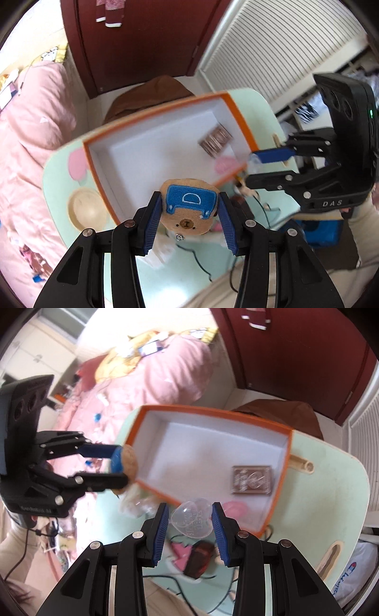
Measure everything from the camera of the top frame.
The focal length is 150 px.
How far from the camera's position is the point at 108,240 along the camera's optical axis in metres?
0.063

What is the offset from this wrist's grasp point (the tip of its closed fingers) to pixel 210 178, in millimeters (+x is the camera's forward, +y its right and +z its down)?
(82, 33, -7)

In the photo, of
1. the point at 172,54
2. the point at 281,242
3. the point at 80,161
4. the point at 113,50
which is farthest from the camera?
the point at 172,54

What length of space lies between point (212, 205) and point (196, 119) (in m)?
0.148

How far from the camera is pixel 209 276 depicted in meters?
0.187

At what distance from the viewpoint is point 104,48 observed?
49.2cm

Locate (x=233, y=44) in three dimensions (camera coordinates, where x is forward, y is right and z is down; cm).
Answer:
(62.6, 26.7, -66.8)

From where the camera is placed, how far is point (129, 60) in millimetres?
671

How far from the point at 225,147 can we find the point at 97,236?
20.9 centimetres

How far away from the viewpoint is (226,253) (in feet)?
0.660

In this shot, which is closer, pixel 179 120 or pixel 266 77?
pixel 179 120

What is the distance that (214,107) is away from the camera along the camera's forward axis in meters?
0.230

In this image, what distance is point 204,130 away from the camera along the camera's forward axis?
0.727ft

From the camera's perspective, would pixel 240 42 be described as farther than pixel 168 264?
Yes

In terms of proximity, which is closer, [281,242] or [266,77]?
[281,242]

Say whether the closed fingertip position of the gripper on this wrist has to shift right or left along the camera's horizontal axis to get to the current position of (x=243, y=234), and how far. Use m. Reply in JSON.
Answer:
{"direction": "right", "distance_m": 0.031}

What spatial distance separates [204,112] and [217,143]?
56 millimetres

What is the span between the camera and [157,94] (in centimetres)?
58.4

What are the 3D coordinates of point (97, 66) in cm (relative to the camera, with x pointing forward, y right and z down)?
(59.1, -51.8, -53.1)

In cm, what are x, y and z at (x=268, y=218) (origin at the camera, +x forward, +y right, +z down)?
(23.3, 15.5, 11.5)

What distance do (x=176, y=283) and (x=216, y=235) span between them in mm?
111

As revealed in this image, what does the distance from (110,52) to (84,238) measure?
868mm

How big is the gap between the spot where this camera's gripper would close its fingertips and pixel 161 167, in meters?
0.078

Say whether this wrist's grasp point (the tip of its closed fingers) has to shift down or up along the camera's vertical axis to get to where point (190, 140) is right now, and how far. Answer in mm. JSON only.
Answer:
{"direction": "up", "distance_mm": 63}

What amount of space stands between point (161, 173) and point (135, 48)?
2.619 feet

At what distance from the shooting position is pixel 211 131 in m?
0.224

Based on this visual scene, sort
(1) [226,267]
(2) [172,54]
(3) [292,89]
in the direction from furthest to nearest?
(2) [172,54] > (3) [292,89] > (1) [226,267]
